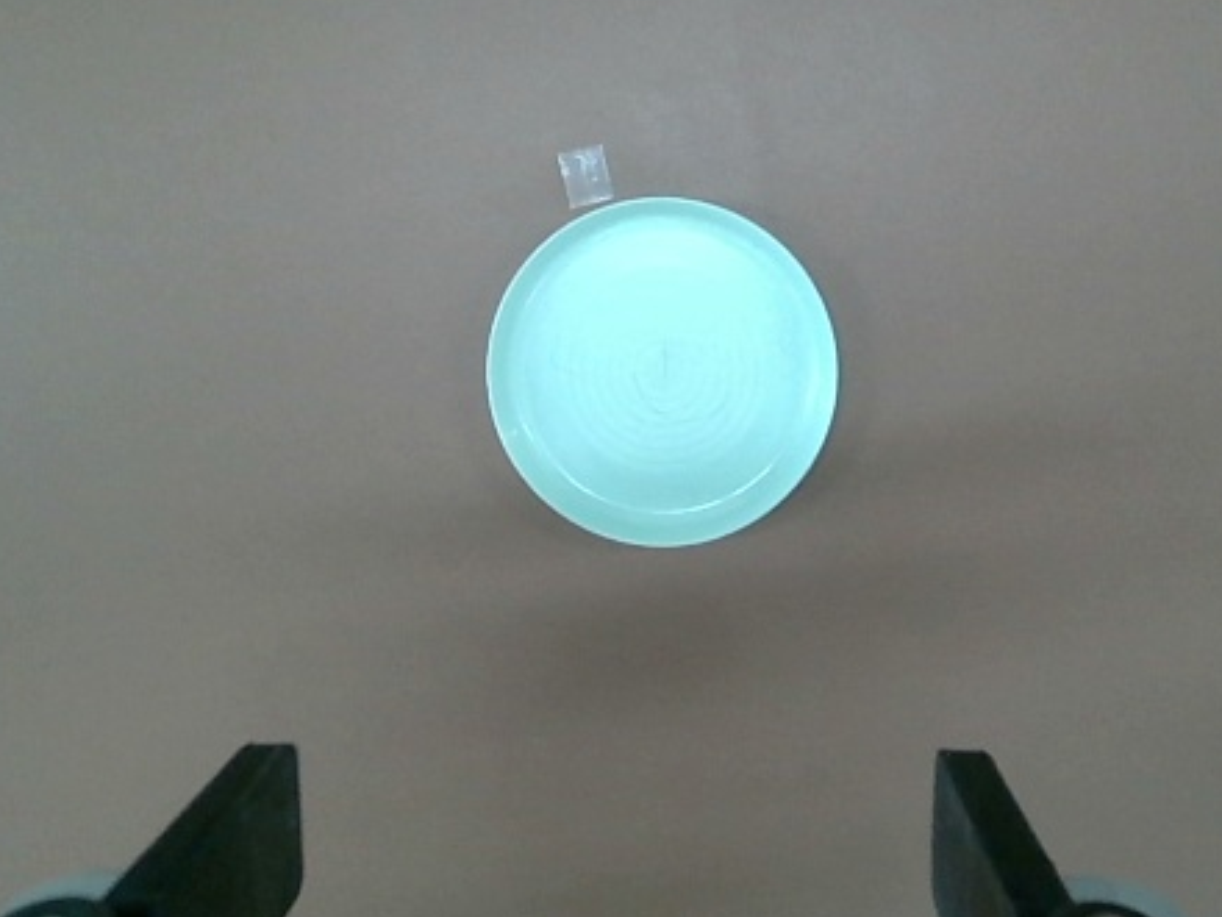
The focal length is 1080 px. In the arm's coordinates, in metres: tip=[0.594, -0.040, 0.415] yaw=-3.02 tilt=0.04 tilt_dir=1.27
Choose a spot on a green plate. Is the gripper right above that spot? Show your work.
Green plate: pixel (665, 376)
Going straight down, the gripper lands at: (682, 390)
Error right in the picture ≈ -0.009 m
Error up in the picture ≈ 0.007 m
Picture right, in the arm's axes = (cos(yaw), sin(yaw)) = (cos(-3.02), sin(-3.02)) = (-0.993, -0.121)
Picture up, in the arm's axes = (-sin(yaw), cos(yaw)) = (0.121, -0.993)
Move = error right × picture right + error up × picture up = -0.009 × (-0.993, -0.121) + 0.007 × (0.121, -0.993) = (0.010, -0.006) m
New position = tip + move = (0.594, -0.040) + (0.010, -0.006) = (0.604, -0.046) m
Length of the move = √(0.010² + (-0.006)²) = 0.012 m
Lined up (within 0.02 m)? 0.012 < 0.02, so yes
